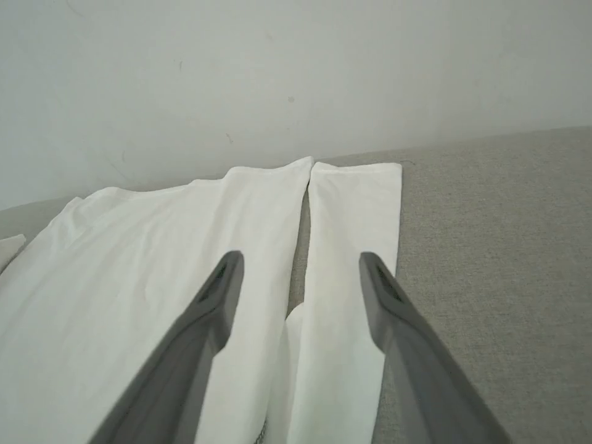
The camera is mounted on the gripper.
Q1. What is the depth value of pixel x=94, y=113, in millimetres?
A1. Approximately 539 millimetres.

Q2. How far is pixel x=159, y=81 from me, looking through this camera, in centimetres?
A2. Approximately 48.4 centimetres.

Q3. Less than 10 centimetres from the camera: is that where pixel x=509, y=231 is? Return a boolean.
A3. False

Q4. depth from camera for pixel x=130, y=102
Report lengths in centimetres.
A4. Approximately 51.6 centimetres.

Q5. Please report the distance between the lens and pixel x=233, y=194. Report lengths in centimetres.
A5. Approximately 36.8 centimetres.

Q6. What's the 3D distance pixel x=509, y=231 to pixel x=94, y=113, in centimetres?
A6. Approximately 64.2 centimetres.

